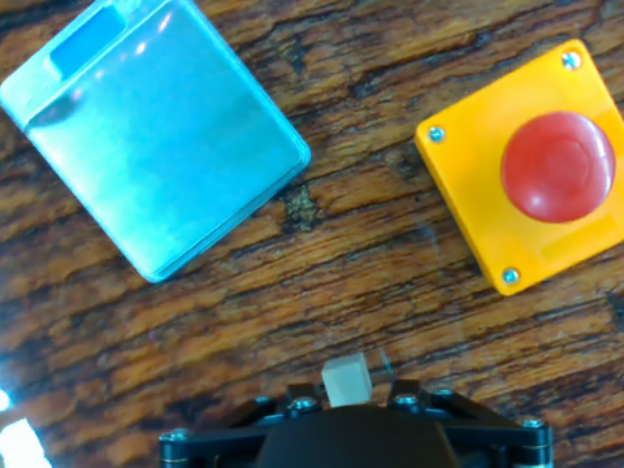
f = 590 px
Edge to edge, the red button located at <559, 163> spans 40 mm.
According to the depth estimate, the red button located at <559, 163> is 215 mm from the camera.
